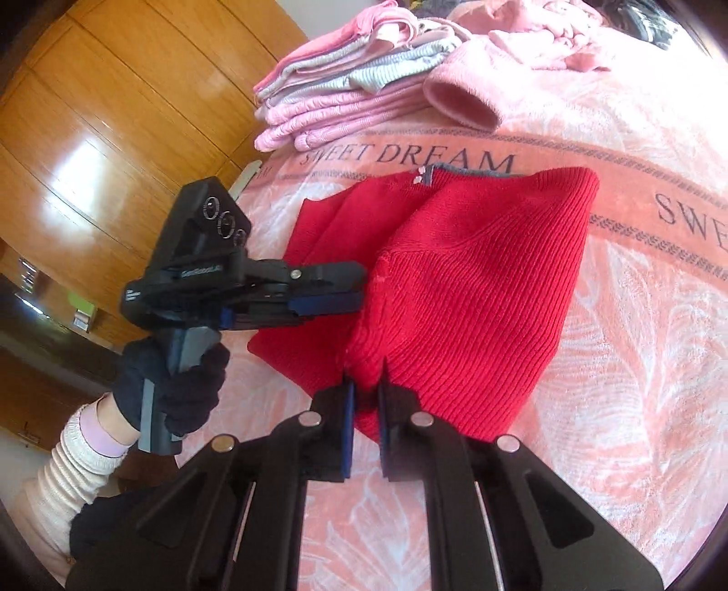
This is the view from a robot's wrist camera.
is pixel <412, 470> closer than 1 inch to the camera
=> no
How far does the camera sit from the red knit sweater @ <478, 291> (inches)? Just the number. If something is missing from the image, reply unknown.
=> 6.3
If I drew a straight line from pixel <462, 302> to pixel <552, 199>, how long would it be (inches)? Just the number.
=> 4.4
